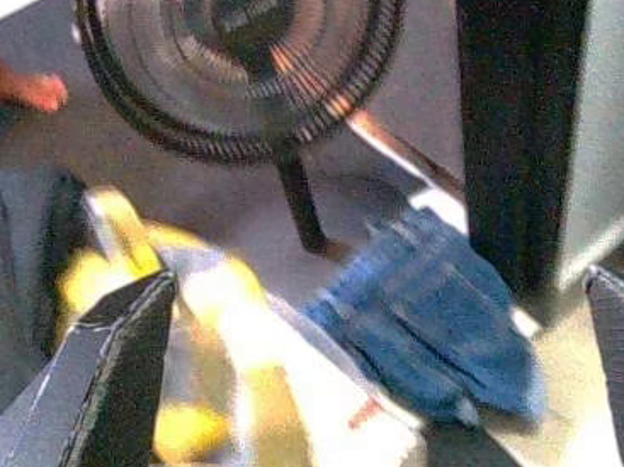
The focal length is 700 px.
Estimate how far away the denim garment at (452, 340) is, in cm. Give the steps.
Actual size ≈ 31.0 cm
Opposite edges: (359, 251), (538, 421)
Size in pixels = √((538 - 359)² + (421 - 251)²) = 247 px
Depth = focal length × actual size / size in pixels = 700 × 31.0 / 247 = 87.9 cm
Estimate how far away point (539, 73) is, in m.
0.626
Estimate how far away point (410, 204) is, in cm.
106.5
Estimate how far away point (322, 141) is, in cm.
79.5
